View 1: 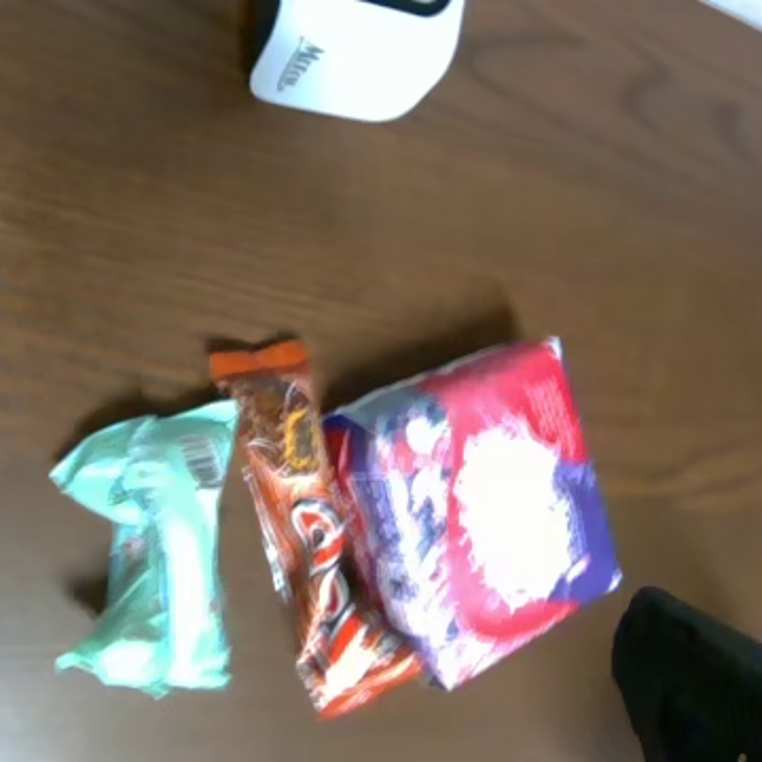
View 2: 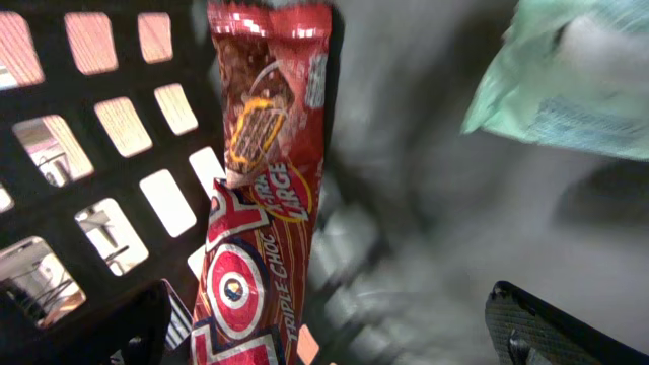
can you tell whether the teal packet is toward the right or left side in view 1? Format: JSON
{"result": "left"}
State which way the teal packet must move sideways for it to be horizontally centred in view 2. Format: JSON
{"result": "left"}
